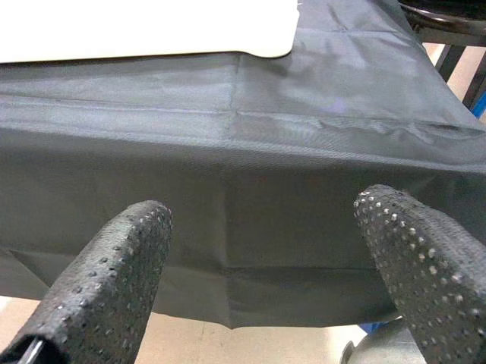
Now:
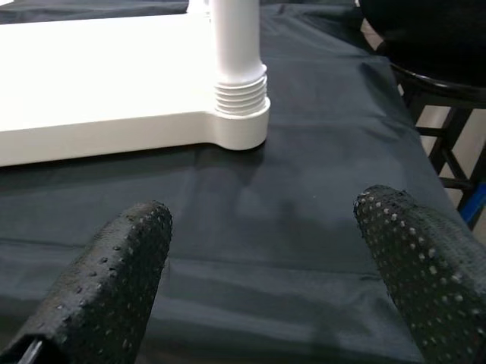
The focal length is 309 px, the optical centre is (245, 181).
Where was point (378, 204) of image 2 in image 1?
on the gripper
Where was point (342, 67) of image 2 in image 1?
out of view
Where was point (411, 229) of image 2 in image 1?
on the gripper
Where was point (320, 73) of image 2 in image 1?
out of view
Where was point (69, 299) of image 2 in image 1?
on the gripper
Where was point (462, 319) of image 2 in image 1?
on the gripper
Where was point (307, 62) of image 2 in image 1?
out of view
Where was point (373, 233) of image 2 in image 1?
on the gripper
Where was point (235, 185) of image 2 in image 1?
[267, 83]
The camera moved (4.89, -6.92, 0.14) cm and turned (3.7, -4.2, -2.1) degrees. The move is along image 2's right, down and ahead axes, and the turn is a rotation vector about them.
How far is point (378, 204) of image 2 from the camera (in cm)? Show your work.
Same point in image 1: it moves with the camera, so can't triangulate
Depth by eye ≈ 8.9 cm
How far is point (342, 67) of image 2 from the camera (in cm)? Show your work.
Same point in image 1: out of view, so can't triangulate
Depth by eye ≈ 44.2 cm
